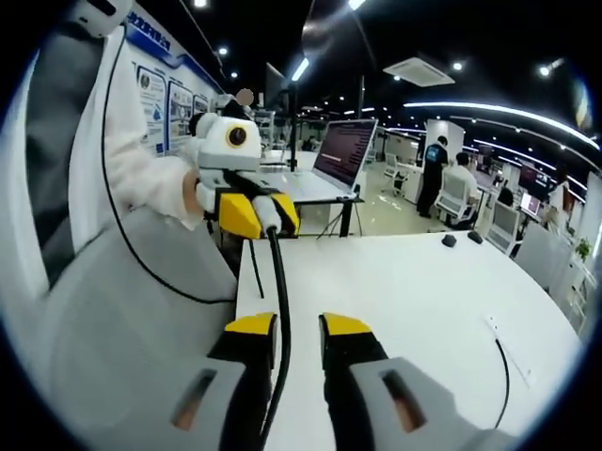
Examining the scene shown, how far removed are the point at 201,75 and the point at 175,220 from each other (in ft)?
12.412

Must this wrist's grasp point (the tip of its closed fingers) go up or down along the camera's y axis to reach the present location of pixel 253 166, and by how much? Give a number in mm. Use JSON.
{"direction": "up", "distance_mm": 138}

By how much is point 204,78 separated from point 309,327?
4.120 metres

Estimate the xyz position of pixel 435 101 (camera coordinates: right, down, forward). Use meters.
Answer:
(3.145, -2.948, 3.103)

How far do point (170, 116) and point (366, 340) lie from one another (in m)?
2.895

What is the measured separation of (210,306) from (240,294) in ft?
0.301

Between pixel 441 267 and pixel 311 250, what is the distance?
43.5 cm

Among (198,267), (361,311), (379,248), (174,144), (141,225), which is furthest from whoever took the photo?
(174,144)

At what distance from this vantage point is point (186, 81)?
1.999 m

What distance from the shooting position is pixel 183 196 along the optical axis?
258mm

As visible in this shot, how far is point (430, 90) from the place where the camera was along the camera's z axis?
2.803 meters

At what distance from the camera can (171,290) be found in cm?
23.7

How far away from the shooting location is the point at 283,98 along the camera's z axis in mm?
1418

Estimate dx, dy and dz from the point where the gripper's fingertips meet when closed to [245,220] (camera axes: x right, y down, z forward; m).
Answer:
(-0.044, -0.067, 0.016)

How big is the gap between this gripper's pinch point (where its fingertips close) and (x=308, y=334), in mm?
236

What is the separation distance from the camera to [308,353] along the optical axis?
0.931ft

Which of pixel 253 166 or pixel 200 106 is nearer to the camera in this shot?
pixel 253 166

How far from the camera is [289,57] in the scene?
272.3cm

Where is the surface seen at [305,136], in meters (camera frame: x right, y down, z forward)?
(0.107, -2.318, 4.705)

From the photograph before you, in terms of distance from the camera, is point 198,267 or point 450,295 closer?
point 198,267

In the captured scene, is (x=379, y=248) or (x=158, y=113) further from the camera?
(x=158, y=113)

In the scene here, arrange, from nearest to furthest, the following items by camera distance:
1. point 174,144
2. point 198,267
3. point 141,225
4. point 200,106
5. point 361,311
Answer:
point 141,225
point 198,267
point 361,311
point 174,144
point 200,106

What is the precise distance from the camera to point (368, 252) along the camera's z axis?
58.6cm

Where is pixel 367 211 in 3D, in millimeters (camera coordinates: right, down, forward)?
(1077, -250, 3097)

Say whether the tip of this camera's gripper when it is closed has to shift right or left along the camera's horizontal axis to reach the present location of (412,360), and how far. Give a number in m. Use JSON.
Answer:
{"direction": "right", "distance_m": 0.197}

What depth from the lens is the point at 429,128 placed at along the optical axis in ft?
14.769

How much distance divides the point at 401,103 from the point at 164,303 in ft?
19.021
